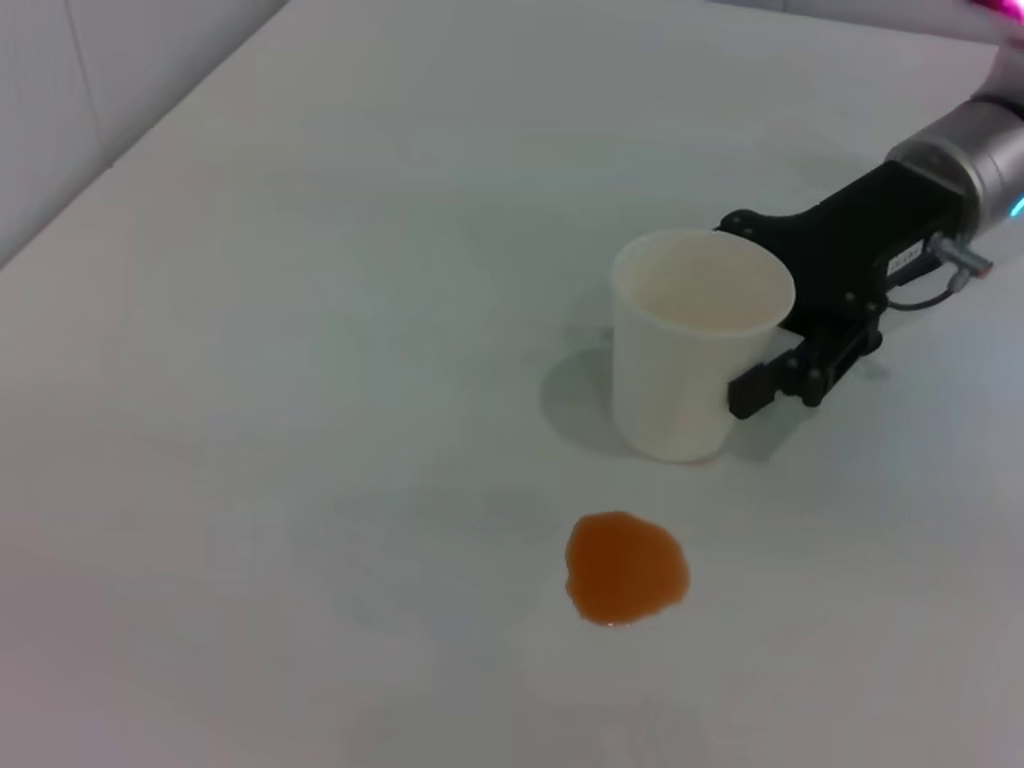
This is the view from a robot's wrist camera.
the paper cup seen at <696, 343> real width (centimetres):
6.3
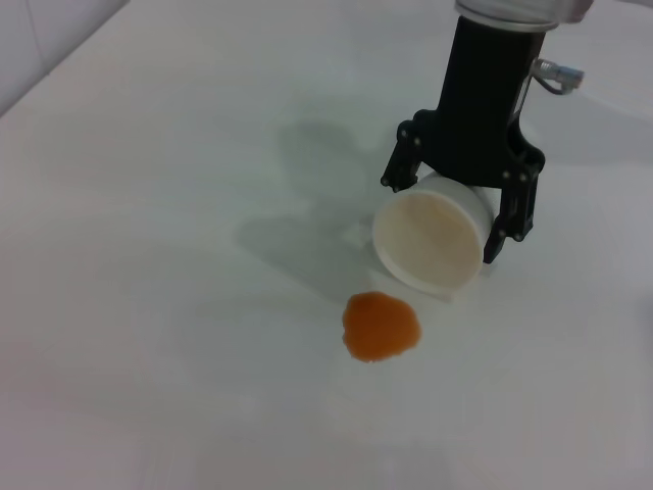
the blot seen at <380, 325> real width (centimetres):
4.8
